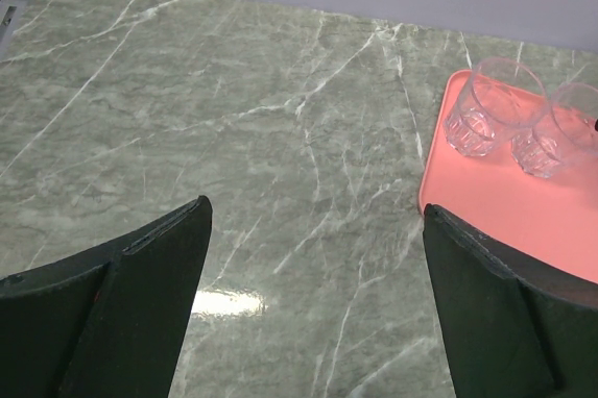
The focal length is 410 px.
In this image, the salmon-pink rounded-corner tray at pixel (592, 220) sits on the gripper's right.
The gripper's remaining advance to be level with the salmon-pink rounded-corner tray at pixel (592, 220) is 0.170 metres.
